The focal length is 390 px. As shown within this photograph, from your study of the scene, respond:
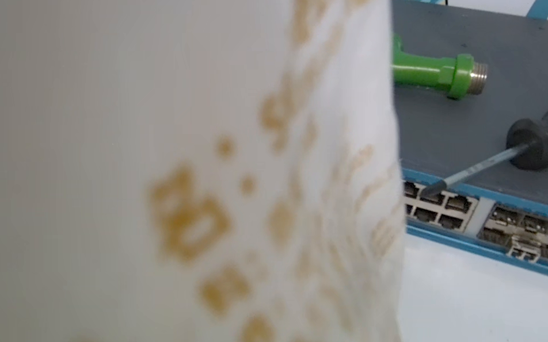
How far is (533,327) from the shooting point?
203mm

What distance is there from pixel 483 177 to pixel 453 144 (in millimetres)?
29

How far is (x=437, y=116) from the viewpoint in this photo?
0.264 metres

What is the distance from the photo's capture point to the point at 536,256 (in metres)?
0.224

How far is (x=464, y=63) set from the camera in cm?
26.9

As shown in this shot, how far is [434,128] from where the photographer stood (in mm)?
253

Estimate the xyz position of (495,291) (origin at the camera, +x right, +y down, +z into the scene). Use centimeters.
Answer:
(12.2, 6.2, 21.8)

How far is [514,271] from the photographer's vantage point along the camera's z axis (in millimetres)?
229

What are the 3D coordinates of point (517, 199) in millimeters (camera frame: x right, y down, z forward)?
(128, 15, 211)

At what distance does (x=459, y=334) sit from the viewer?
0.197 meters

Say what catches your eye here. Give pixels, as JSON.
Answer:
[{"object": "bag", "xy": [72, 207]}]

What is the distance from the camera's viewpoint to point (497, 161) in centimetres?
20.9
